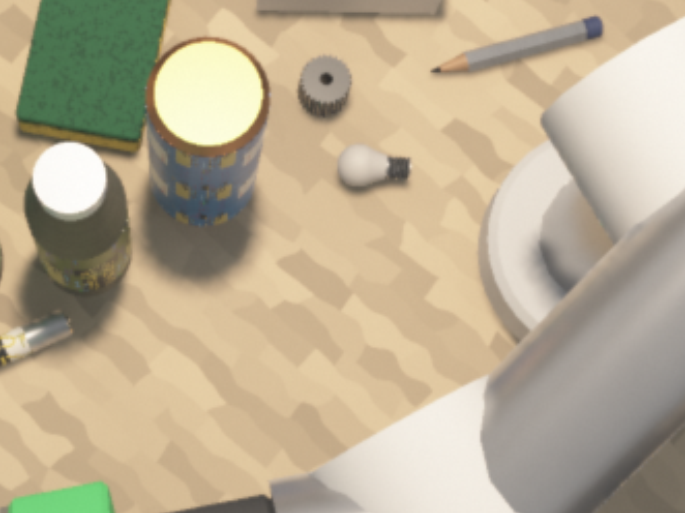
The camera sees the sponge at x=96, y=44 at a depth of 32.3 inches.
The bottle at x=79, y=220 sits 27.6 inches from the camera.
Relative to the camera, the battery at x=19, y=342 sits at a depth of 31.3 inches.
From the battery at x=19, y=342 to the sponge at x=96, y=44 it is 6.0 inches.
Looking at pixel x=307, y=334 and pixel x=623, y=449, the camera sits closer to pixel x=623, y=449.
